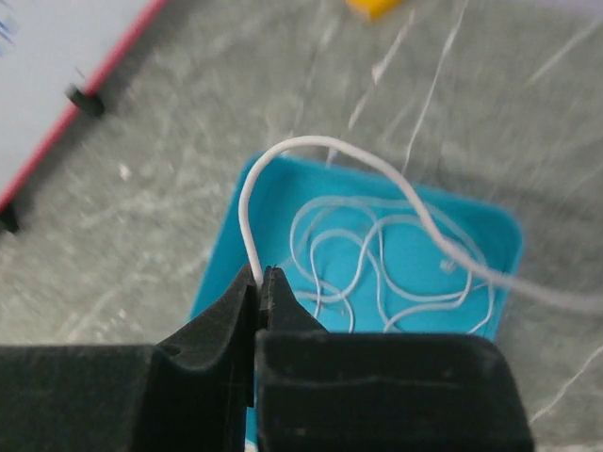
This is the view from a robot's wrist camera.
Q: Where along the depth axis is the spot at 31,23, counting from the camera? Roughly is fine.
A: It's roughly 34 cm from the lens.
Q: Distance of the spot at 288,191 from the lens? Roughly is fine.
A: I'd estimate 34 cm.
Q: How much further from the lens than the spot at 364,174 is the spot at 149,80? Roughly is fine.
A: About 10 cm further away.
Q: What's the camera's distance to the spot at 210,139? Roughly is fine.
A: That's 37 cm.
